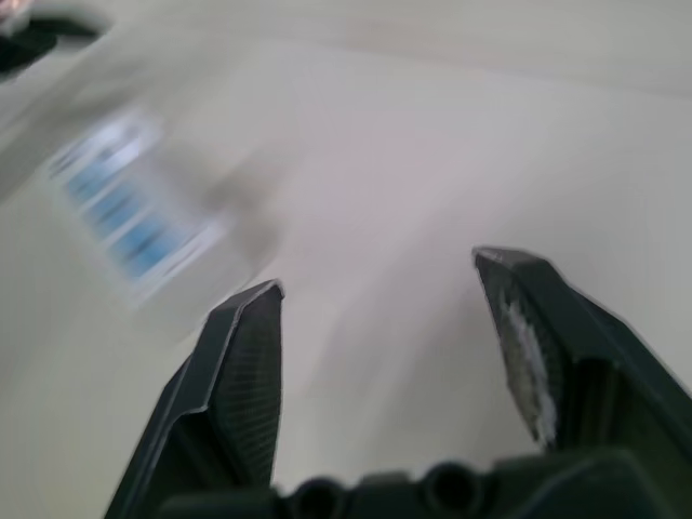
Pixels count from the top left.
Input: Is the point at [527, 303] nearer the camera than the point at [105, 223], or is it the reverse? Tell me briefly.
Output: The point at [527, 303], I think.
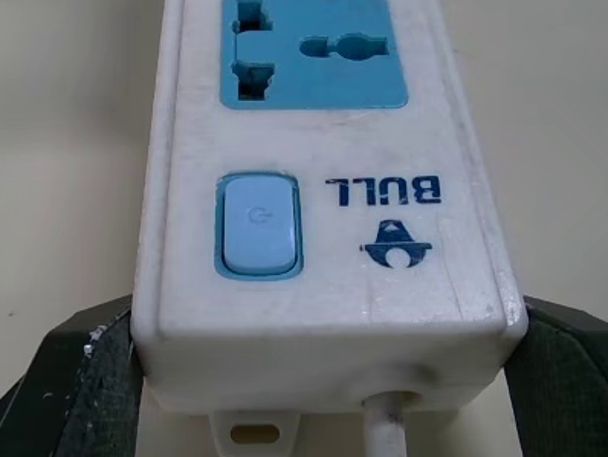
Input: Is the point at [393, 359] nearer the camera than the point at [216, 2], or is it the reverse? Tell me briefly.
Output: The point at [393, 359], I think.
